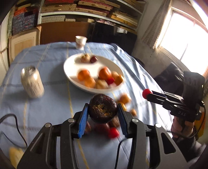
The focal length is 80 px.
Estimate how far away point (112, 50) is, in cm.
61.8
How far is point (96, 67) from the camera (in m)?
0.378
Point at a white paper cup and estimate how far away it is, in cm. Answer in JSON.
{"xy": [80, 41], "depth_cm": 44.3}
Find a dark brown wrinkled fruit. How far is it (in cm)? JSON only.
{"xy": [102, 108], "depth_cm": 10.8}
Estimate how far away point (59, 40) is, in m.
0.968
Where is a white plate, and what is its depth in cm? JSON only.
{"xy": [73, 73], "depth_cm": 30.1}
